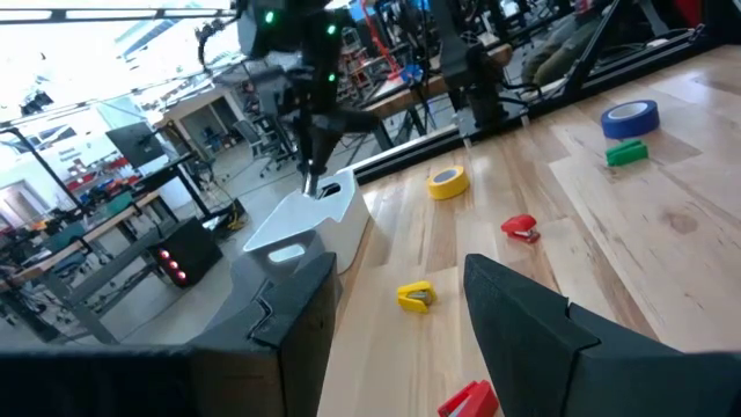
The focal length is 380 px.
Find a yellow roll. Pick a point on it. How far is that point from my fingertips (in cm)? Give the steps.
Where the fingertips would meet: pixel (408, 278), depth ~ 11.0 cm
Yellow roll: pixel (446, 183), depth ~ 56.3 cm
Ahead = object depth - fingertip depth = 56.3 - 11.0 = 45.3 cm
Right of the fingertips ~ 9.9 cm
Down from the fingertips ~ -6.2 cm
Straight-line distance = sqrt(ahead**2 + right**2 + down**2) = sqrt(45.3**2 + 9.9**2 + (-6.2)**2) = 46.8 cm
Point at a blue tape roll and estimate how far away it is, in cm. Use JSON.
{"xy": [631, 121], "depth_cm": 46.7}
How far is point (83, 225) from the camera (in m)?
3.09
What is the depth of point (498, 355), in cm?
8.6
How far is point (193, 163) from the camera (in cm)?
462.8
